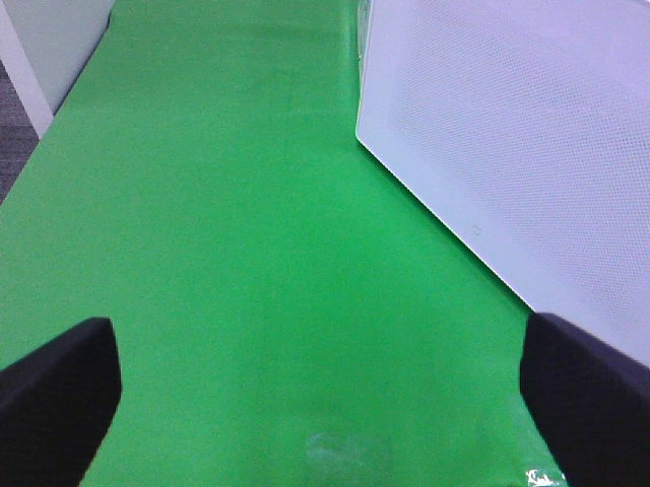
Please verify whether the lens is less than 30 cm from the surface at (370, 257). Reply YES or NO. NO
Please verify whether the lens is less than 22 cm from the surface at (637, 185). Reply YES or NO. NO
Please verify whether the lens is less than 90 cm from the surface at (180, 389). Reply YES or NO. YES
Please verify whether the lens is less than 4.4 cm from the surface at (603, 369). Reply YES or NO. NO
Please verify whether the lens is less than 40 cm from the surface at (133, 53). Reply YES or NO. NO
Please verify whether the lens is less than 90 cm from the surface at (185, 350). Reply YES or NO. YES
